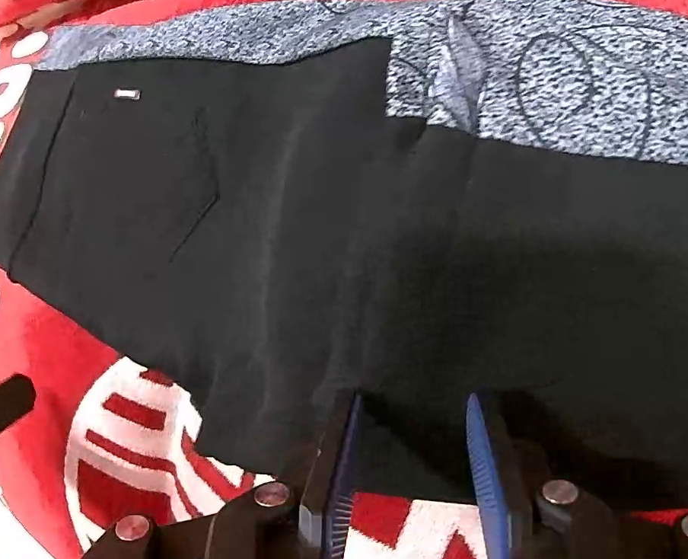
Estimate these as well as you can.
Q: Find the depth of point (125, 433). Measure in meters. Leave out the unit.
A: 0.239
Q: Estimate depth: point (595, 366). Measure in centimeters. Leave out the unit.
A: 11.1
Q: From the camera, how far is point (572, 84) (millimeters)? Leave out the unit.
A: 120
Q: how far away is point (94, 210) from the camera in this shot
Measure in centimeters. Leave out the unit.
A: 23.3
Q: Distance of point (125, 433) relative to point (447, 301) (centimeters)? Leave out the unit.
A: 20.6
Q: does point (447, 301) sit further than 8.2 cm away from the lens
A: Yes
